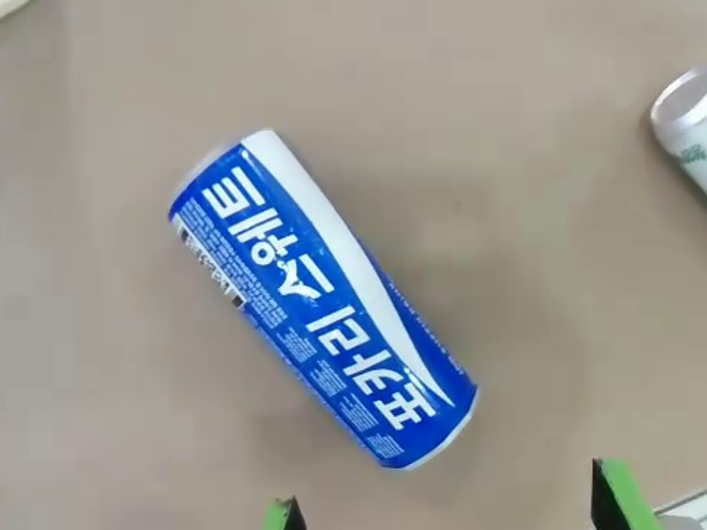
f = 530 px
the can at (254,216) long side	12.7 centimeters
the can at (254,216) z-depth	16.3 centimeters
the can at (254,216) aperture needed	4.6 centimeters
